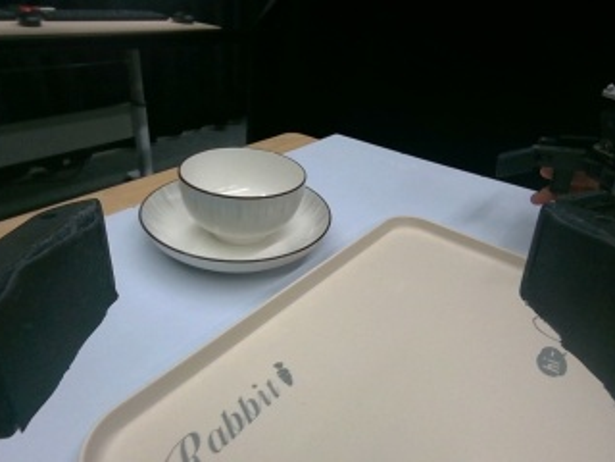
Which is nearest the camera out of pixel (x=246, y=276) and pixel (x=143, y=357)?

Pixel (x=143, y=357).

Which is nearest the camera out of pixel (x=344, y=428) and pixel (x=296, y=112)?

Pixel (x=344, y=428).

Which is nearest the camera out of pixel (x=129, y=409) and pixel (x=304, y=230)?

Pixel (x=129, y=409).

